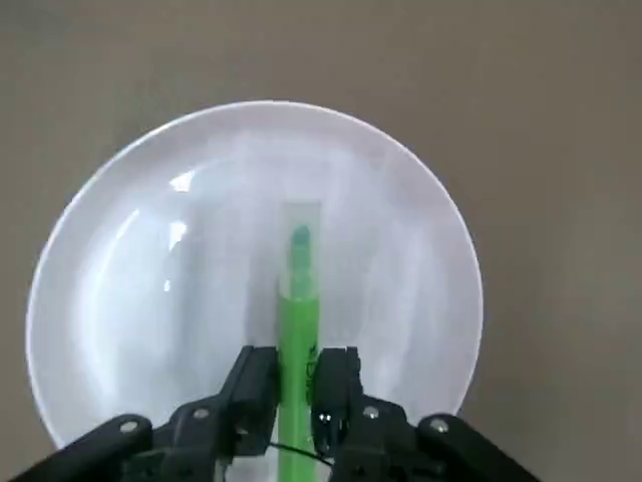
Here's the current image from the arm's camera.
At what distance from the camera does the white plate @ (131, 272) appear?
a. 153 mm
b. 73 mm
a
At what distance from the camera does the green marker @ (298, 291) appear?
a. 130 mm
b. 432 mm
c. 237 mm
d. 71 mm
a
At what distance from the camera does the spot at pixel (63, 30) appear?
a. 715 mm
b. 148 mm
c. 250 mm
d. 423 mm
b
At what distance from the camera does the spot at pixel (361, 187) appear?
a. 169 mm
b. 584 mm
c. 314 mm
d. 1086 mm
a
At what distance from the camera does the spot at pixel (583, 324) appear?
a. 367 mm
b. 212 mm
b
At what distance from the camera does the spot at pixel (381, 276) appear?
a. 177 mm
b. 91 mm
a
